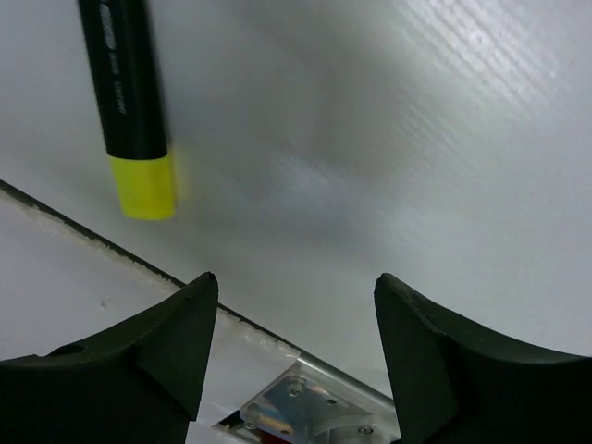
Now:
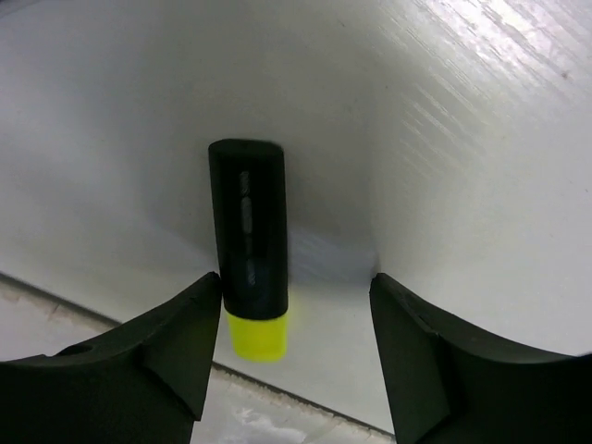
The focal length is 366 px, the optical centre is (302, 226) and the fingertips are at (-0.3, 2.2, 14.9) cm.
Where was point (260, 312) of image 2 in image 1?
[140, 153]
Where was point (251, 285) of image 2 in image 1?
[123, 114]
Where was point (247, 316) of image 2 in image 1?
[126, 157]
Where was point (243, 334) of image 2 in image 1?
[127, 182]
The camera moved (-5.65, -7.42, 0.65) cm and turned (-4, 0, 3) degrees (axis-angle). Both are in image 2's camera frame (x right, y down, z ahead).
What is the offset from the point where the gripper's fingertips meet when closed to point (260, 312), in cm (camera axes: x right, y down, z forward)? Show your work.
Match in image 1: (140, 153)
Lens distortion: small
With the camera's turn undone = (140, 153) rotated by (4, 0, -3) degrees = (133, 135)
Disparity in y = 135 - 312 = -177 px
Pixels from centre = 135 - 226 = -91 px
Depth = (focal length * move down - pixels from centre * move ahead) / disparity = (366 * (-7.42) - (-91) * 0.65) / (-177) = (-2715.72 - (-59.15)) / (-177) = -2656.57 / (-177) = 15.0 cm
Right of the camera = (x - centre x) * depth / focal length = (260 - 302) * 15.0 / 366 = -1.7 cm
Down from the camera = (y - centre y) * depth / focal length = (312 - 226) * 15.0 / 366 = 3.5 cm
Offset = (right, down, depth) - fingertips = (-1.7, 3.5, 15.0) - (-0.3, 2.2, 14.9) = (-1.4, 1.3, 0.1) cm
Between the fingers? yes
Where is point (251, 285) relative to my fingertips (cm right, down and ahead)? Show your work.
Match in image 1: (123, 114)
Lens distortion: small
With the camera's turn undone = (123, 114) rotated by (4, 0, -3) degrees = (112, 95)
Disparity in y = 95 - 285 = -190 px
Pixels from centre = 95 - 226 = -131 px
Depth = (focal length * move down - pixels from centre * move ahead) / disparity = (366 * (-7.42) - (-131) * 0.65) / (-190) = (-2715.72 - (-85.15)) / (-190) = -2630.57 / (-190) = 13.8 cm
Right of the camera = (x - centre x) * depth / focal length = (251 - 302) * 13.8 / 366 = -1.9 cm
Down from the camera = (y - centre y) * depth / focal length = (285 - 226) * 13.8 / 366 = 2.2 cm
Offset = (right, down, depth) - fingertips = (-1.9, 2.2, 13.8) - (-0.3, 2.2, 14.9) = (-1.6, 0.0, -1.1) cm
Between the fingers? yes
